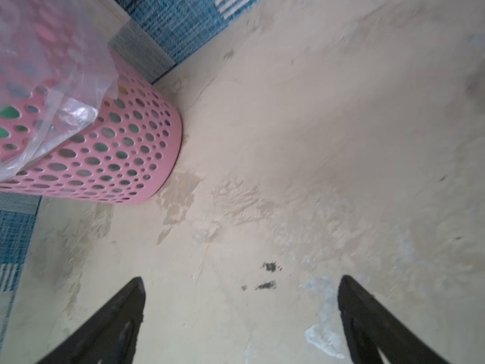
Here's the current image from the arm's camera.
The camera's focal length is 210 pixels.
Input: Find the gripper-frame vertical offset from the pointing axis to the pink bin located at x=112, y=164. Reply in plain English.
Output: For the arm to point straight at the pink bin located at x=112, y=164, its up/down shift in the tool frame is 1.1 inches down.
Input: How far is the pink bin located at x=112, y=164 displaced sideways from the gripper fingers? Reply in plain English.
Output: With respect to the gripper tips, the lateral displacement of the pink bin is 6.5 inches to the left.
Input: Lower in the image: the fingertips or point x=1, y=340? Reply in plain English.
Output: In the image, point x=1, y=340 appears lower than the fingertips.
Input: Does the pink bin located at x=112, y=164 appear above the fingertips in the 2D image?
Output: Yes.
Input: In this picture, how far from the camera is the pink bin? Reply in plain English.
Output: The distance from the camera to the pink bin is 11.0 inches.
